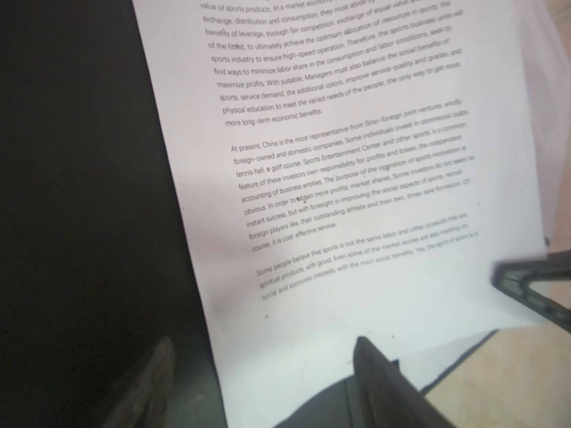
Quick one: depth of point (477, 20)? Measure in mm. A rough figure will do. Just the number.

165

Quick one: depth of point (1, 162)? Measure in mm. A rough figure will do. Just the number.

76

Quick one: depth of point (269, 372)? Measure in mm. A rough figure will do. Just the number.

128

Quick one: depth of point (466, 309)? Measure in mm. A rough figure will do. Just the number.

168

